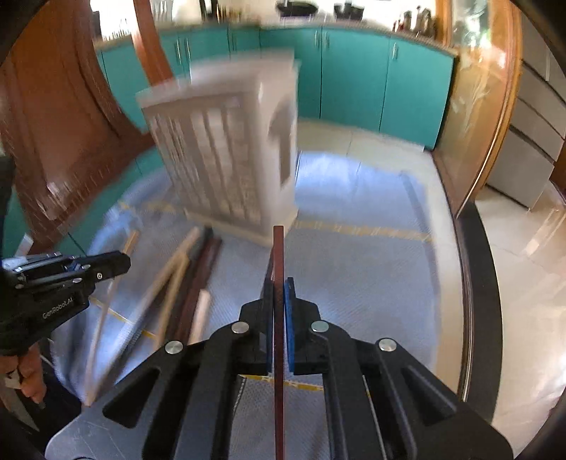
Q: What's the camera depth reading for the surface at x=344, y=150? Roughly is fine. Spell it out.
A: forty-six inches
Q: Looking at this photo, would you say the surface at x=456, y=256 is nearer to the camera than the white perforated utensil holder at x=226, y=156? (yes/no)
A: no
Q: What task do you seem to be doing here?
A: Picking up or placing thin sticks
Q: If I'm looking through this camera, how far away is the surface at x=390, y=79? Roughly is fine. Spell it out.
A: thirty-eight inches
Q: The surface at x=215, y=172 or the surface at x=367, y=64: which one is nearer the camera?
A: the surface at x=215, y=172
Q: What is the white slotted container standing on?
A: It is standing on a blue-grey cloth with yellowish stripes.
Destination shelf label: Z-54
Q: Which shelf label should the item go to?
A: The item should go to the shelf labelled Z-54.
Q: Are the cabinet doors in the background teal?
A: Yes, the cabinet doors in the background are teal.
